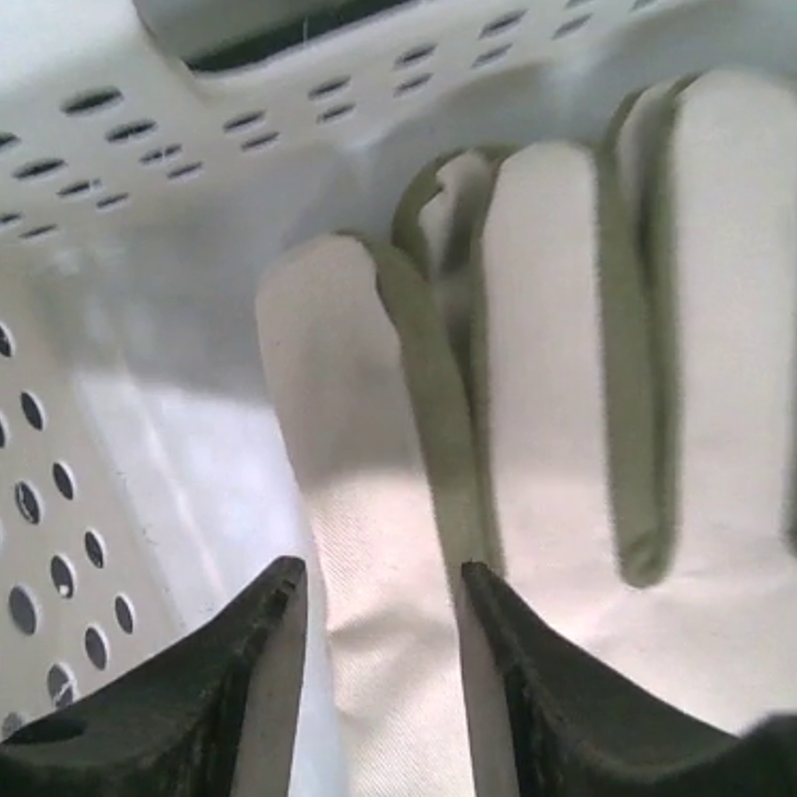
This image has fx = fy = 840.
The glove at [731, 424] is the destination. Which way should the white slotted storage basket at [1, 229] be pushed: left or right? right
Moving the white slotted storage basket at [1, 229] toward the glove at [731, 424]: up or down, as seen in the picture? down
